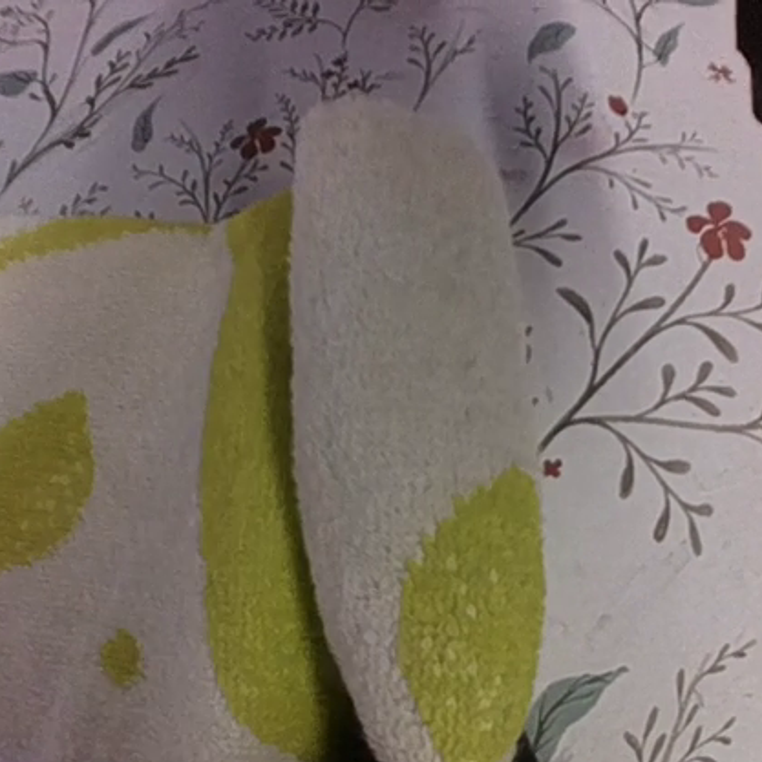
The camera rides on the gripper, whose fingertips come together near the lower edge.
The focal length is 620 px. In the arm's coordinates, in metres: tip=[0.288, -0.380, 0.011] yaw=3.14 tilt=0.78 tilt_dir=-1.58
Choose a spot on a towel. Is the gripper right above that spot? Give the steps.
Towel: at (95, 638)
Where the gripper would land: (448, 736)
Offset right in the image ≈ -0.059 m
Offset up in the image ≈ 0.015 m
Image right, in the arm's axes = (cos(yaw), sin(yaw)) = (cos(3.14), sin(3.14)) = (-1.000, 0.002)
Image up, in the arm's axes = (-sin(yaw), cos(yaw)) = (-0.002, -1.000)
Move = offset right · image right + offset up · image up = -0.059 · (-1.000, 0.002) + 0.015 · (-0.002, -1.000) = (0.059, -0.015) m
New position = tip + move = (0.288, -0.380) + (0.059, -0.015) = (0.347, -0.395) m
Length of the move = √(0.059² + (-0.015)²) = 0.061 m
Lined up (within 0.02 m)? 0.061 ≥ 0.02, so no
